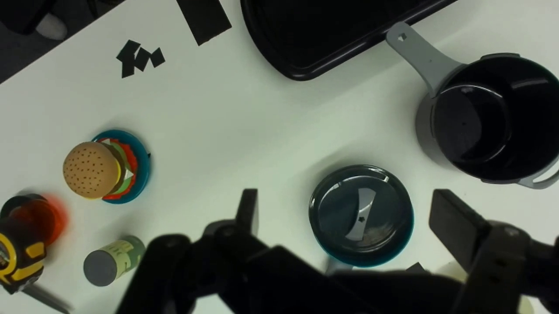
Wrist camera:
Q: Could you estimate how far the pot at (476, 113) is from the camera in cm?
A: 35.7 cm
Q: Not the pixel distance, the real one: how far is the point at (429, 183) from the pot at (476, 113) in cm?
A: 9.3 cm
Q: Give me the range from the camera to the point at (429, 183). I need it in cm.
A: 37.5 cm
Q: Report the depth value at the point at (443, 161). I need it in cm.
A: 36.3 cm
Q: Looking at this photo, what's the depth of the point at (342, 217) in cm?
A: 37.1 cm
Q: From where this photo was taken, how far away is the point at (470, 91) in cm?
A: 35.0 cm
Q: how far between the point at (344, 114) and the point at (137, 218)
I need it in cm.
A: 30.3 cm
